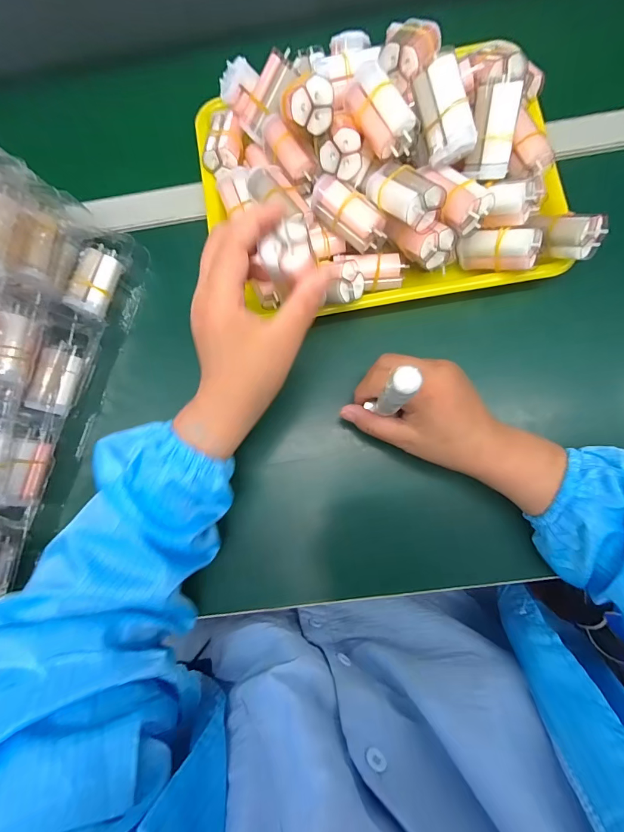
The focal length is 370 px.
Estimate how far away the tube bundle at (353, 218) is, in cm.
31.3
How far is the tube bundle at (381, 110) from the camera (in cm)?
28.7
